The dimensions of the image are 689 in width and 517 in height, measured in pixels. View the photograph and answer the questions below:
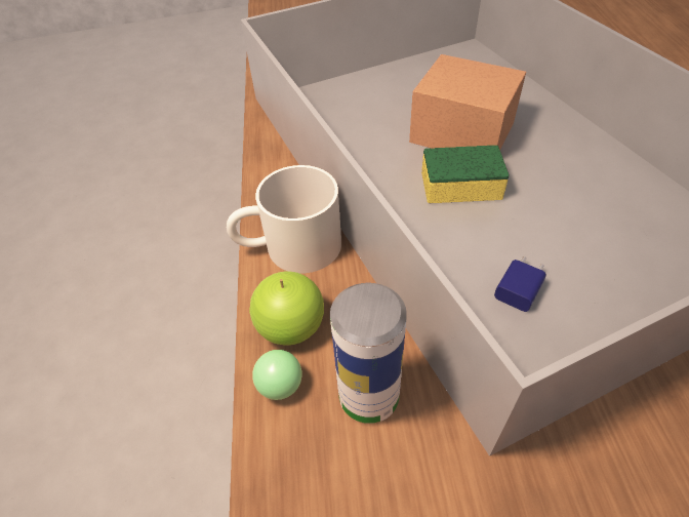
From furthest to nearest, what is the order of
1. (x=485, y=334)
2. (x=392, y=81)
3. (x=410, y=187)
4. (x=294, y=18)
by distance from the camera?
1. (x=392, y=81)
2. (x=294, y=18)
3. (x=410, y=187)
4. (x=485, y=334)

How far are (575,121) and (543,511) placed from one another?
20.61 inches

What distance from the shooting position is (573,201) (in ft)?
1.947

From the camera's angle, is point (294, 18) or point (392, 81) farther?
point (392, 81)

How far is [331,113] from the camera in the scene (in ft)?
2.406

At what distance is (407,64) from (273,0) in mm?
367

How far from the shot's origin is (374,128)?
704mm

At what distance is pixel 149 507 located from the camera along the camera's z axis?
3.323 ft

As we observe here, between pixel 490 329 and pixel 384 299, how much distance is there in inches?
7.01

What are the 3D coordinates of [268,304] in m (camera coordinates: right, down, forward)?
(-0.067, 0.040, 0.445)

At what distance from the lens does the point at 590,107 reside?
2.259ft

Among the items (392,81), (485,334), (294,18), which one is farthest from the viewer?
(392,81)

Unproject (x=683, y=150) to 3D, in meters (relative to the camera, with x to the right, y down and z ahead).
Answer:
(0.396, -0.127, 0.585)

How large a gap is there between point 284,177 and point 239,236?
0.079 m

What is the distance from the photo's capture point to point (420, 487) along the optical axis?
0.396 m

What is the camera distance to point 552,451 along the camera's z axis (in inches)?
16.11

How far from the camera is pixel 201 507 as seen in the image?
3.309 ft

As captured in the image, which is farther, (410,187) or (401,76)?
(401,76)

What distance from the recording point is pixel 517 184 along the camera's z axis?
618 millimetres

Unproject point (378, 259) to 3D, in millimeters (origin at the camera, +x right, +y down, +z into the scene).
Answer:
(34, 0, 494)

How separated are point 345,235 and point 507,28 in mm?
466

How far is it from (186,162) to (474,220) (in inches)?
54.20
